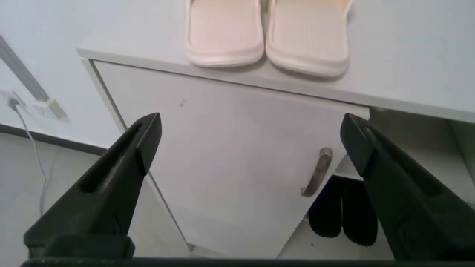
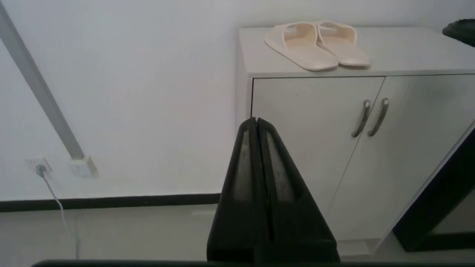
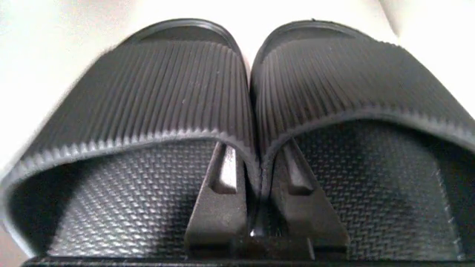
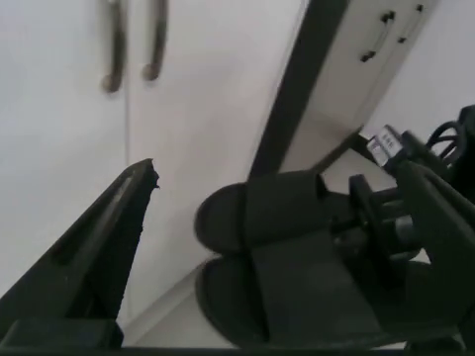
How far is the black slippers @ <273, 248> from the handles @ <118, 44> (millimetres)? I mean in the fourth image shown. 236 mm
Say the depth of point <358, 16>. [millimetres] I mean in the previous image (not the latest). 247 mm
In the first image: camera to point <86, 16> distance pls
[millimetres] 603 mm
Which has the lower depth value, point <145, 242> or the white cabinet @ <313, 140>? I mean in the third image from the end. the white cabinet @ <313, 140>
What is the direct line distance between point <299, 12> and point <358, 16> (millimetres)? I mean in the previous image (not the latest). 60 mm
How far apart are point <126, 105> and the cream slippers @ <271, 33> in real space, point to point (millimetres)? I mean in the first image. 198 mm
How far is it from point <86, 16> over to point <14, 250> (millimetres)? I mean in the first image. 934 mm
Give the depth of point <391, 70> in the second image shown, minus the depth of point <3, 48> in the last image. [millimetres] 254 mm
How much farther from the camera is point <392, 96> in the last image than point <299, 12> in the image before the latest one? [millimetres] 1338 mm
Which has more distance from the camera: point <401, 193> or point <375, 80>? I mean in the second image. point <401, 193>
